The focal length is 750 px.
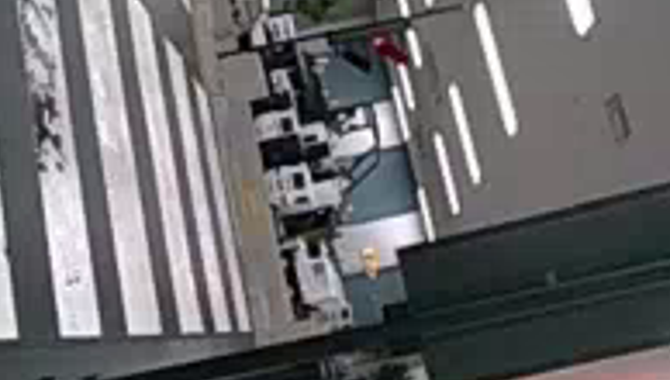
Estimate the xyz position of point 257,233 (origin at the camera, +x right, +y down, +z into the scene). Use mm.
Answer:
(-810, 437, 7622)

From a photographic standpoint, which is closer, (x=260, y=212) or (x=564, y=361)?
(x=564, y=361)

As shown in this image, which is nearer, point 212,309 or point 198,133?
point 212,309

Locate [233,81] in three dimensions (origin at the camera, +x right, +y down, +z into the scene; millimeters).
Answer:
(-1090, -1149, 7833)

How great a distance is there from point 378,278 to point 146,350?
19.023 feet

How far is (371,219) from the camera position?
9123mm

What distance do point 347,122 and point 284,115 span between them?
72.2 cm

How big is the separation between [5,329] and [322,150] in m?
6.56

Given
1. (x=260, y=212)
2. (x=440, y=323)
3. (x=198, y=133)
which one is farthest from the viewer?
(x=260, y=212)

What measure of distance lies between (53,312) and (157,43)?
10.018ft

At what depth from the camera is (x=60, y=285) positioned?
2.67 m

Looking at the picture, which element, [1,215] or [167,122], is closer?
[1,215]

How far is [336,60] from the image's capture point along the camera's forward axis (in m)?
8.61

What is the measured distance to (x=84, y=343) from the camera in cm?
278.1

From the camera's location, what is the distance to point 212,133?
681.8 centimetres

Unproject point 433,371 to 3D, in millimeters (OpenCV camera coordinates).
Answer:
(214, 405, 1708)

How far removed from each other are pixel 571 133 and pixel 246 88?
3702 mm

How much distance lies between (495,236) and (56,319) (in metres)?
1.62

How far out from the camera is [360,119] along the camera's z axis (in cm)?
879.6

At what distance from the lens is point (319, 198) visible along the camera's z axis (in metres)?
8.76

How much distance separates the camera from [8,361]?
216.5 centimetres

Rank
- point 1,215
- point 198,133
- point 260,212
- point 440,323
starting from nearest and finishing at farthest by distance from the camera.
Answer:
point 440,323, point 1,215, point 198,133, point 260,212

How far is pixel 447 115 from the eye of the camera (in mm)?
8496
